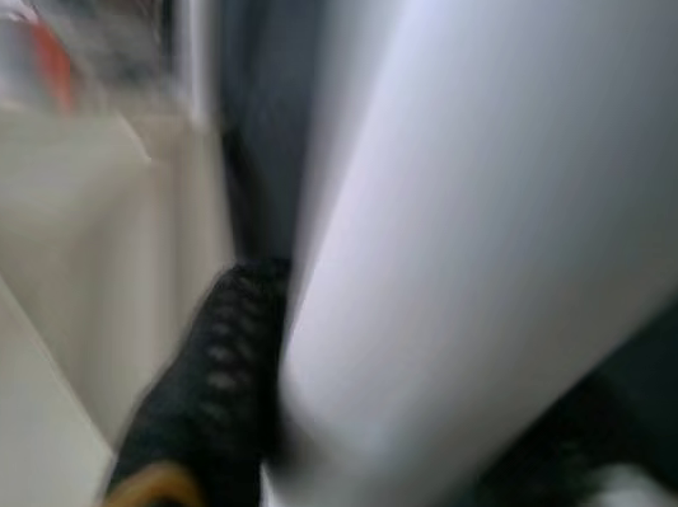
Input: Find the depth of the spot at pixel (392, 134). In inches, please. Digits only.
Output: 2.6
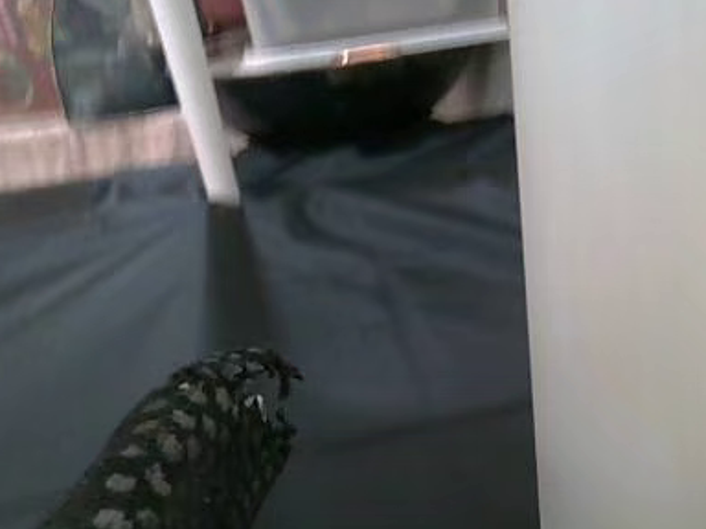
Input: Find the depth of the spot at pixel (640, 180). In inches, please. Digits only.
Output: 2.4
